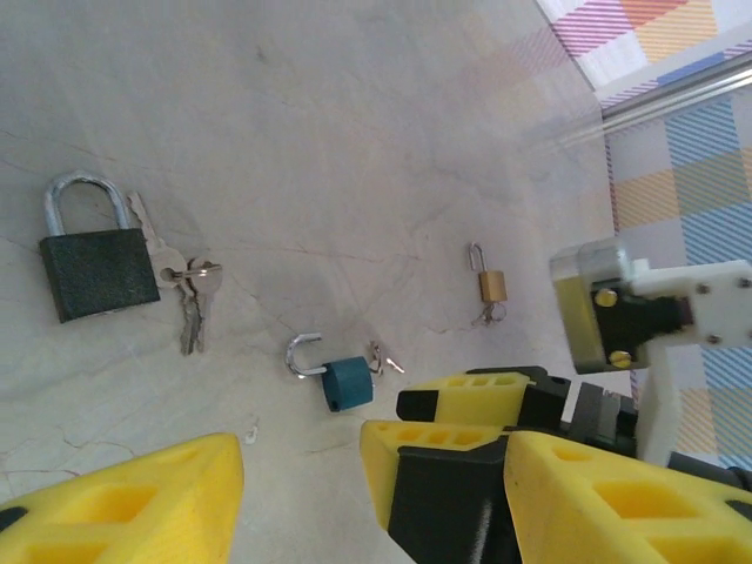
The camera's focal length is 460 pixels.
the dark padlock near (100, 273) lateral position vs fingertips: Left: 9.1 cm.
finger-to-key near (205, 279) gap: 12.8 cm.
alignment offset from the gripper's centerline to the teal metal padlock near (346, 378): Left: 1.2 cm; down: 7.0 cm.
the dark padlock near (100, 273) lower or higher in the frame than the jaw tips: Higher.
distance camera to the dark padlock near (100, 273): 15.5 cm.
